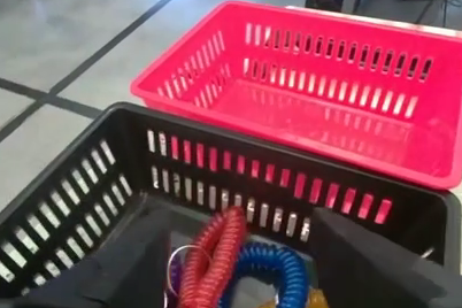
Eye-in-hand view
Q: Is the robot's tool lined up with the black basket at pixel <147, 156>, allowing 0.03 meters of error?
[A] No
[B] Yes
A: A
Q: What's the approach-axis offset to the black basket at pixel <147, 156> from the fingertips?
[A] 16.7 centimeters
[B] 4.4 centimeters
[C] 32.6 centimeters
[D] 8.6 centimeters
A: D
